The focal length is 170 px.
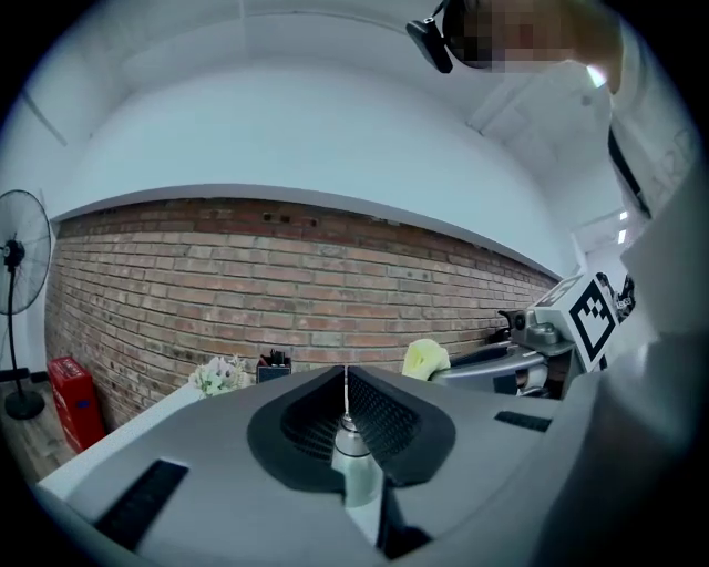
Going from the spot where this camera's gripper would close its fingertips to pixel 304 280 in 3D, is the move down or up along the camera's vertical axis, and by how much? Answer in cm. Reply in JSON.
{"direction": "up", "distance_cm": 6.4}

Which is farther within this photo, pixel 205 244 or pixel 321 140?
pixel 321 140

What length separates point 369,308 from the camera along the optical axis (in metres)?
0.699

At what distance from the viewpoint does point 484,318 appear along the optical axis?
891 millimetres

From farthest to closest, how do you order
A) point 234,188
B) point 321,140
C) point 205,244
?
point 321,140 → point 205,244 → point 234,188

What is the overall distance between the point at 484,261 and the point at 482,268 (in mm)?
64

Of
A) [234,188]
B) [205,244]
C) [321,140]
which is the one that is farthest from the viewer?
[321,140]

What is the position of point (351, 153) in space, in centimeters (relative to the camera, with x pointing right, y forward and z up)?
(-1.4, 64.1, 58.4)

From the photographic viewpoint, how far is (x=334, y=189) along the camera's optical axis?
1.927ft

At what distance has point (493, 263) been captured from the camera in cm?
100.0

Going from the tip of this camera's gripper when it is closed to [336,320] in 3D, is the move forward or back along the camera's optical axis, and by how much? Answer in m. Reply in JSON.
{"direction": "forward", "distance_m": 0.545}

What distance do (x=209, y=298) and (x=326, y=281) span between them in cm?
47.7

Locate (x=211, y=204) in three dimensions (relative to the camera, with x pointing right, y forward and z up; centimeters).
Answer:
(-66.0, 58.8, 36.4)

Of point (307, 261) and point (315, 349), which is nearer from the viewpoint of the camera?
point (315, 349)

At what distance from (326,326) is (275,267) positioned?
0.308 metres

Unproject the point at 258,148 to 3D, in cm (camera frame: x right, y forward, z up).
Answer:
(-40.4, 53.5, 56.7)

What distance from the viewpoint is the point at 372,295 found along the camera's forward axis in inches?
28.10

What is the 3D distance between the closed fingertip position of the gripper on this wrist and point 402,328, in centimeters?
66.6

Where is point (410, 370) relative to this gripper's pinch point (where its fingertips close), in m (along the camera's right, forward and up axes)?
(0.044, 0.033, -0.028)

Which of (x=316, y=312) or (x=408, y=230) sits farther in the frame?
(x=408, y=230)

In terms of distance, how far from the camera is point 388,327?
0.708 m

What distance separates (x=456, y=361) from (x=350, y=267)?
0.580 m

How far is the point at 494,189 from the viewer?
0.951 m

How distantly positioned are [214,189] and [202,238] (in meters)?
0.213

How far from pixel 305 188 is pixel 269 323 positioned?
0.524 metres

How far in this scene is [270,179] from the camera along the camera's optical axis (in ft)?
1.742

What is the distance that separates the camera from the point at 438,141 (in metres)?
0.856
